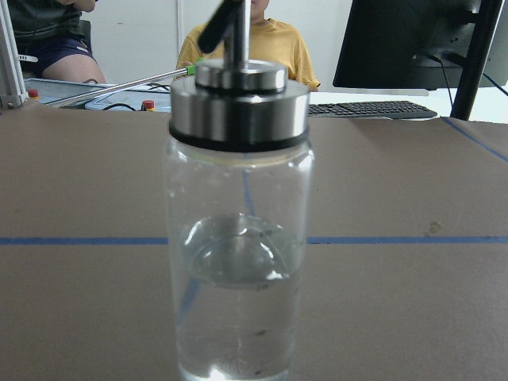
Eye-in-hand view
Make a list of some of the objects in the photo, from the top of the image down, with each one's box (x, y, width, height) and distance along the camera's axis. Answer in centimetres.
black monitor: [333, 0, 170, 120], 79.2 cm
clear glass bottle: [164, 2, 150, 379], 12.7 cm
black keyboard: [308, 101, 129, 18], 112.2 cm

